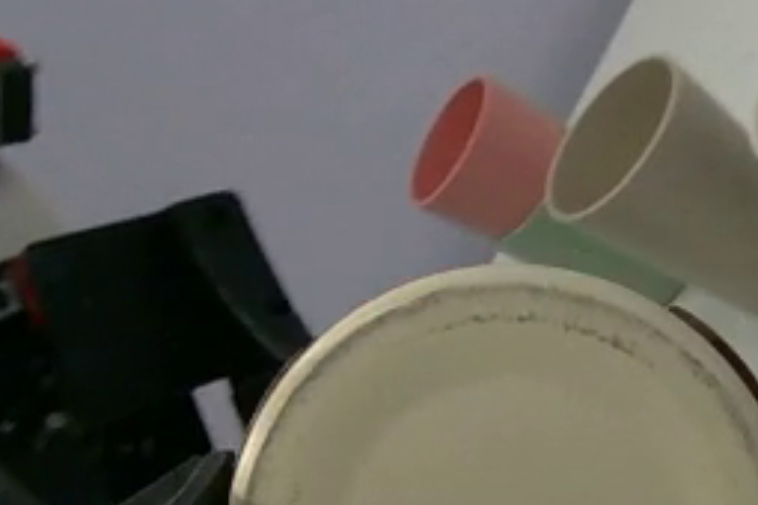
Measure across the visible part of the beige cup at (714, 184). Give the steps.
Physical span ~ 7.0 cm
Edges: (672, 271), (743, 127)
Span in pixels = sqrt((743 - 672)**2 + (271 - 127)**2) = 161 px
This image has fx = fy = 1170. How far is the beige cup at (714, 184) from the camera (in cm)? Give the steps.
Distance from the camera = focal length * physical span / span in pixels = 1170 * 7.0 / 161 = 50.9 cm
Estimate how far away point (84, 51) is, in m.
0.794
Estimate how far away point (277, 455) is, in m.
0.123
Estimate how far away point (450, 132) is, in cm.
64.4
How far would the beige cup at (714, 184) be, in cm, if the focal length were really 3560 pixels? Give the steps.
Distance from the camera = focal length * physical span / span in pixels = 3560 * 7.0 / 161 = 154.8 cm
